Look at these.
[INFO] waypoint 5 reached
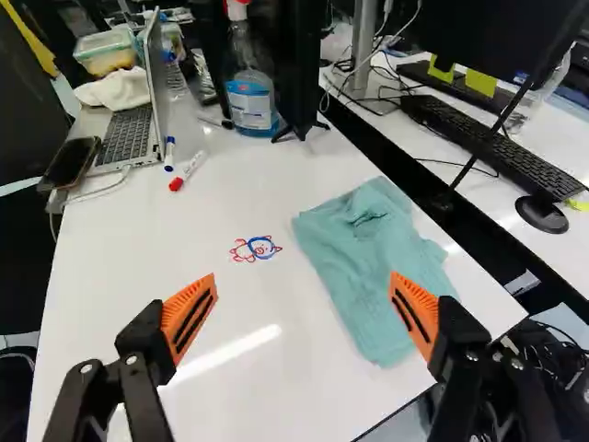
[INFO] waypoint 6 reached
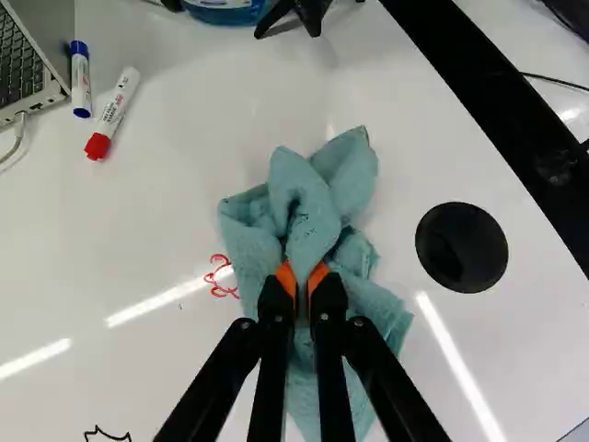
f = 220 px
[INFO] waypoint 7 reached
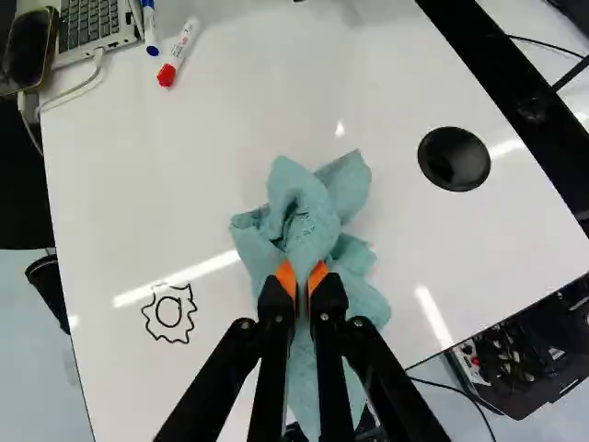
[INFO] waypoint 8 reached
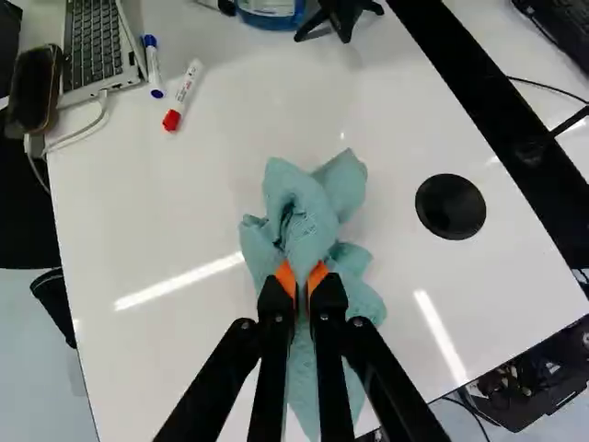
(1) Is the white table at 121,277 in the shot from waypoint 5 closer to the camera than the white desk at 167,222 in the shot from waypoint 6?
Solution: no
